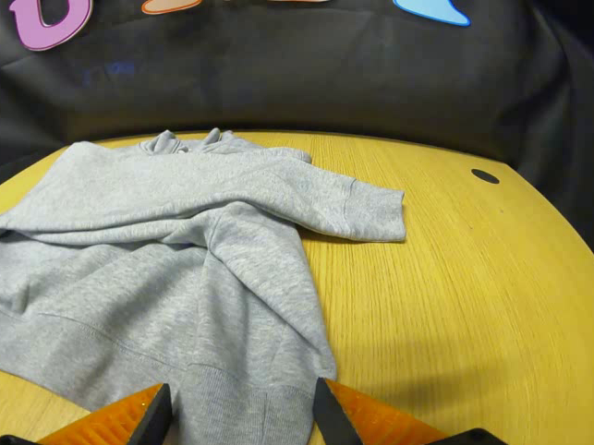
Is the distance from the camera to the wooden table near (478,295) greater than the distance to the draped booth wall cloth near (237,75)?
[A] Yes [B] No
B

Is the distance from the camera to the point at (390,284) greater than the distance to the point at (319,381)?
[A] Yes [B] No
A

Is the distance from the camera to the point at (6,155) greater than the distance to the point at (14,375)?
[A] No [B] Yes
B

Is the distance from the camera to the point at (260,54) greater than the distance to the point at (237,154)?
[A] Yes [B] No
A

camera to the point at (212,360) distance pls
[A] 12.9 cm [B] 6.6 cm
A

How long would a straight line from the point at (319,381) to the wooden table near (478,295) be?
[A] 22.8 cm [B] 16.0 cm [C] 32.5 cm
B

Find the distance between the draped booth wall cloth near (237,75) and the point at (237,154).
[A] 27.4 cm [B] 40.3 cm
A

